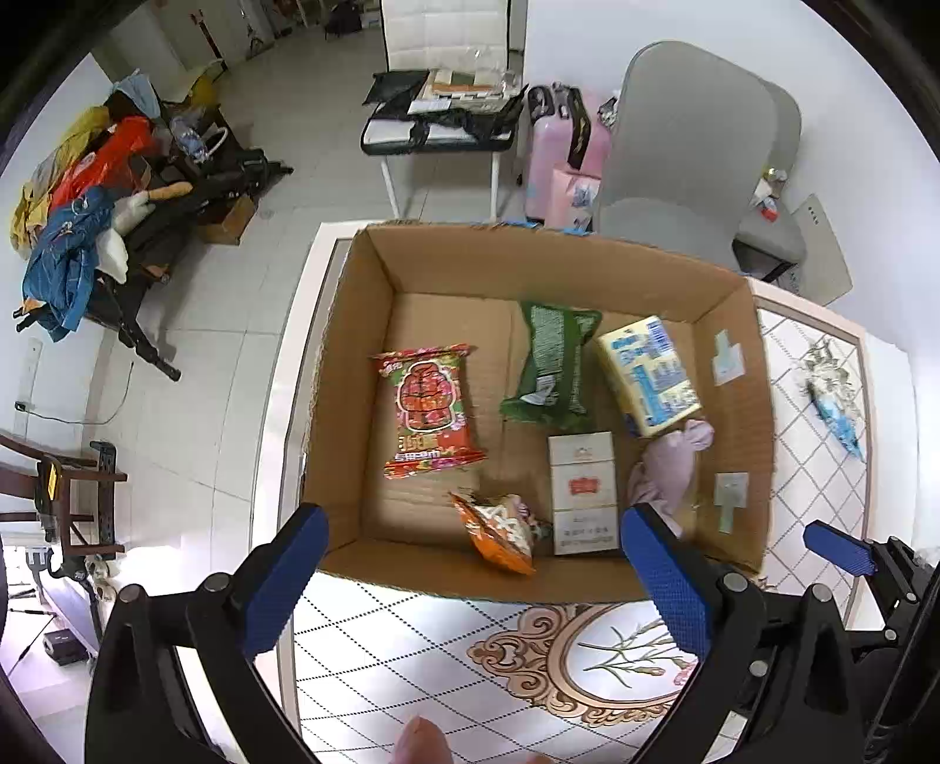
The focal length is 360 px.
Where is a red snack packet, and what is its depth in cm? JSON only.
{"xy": [429, 412], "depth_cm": 29.7}
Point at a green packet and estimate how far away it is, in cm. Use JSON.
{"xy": [553, 365], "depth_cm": 28.8}
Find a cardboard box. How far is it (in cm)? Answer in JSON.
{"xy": [735, 412], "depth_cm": 25.9}
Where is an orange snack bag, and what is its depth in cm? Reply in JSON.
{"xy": [500, 532], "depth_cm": 23.7}
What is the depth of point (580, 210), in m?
0.881
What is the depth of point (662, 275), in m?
0.268
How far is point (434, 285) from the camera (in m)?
0.331
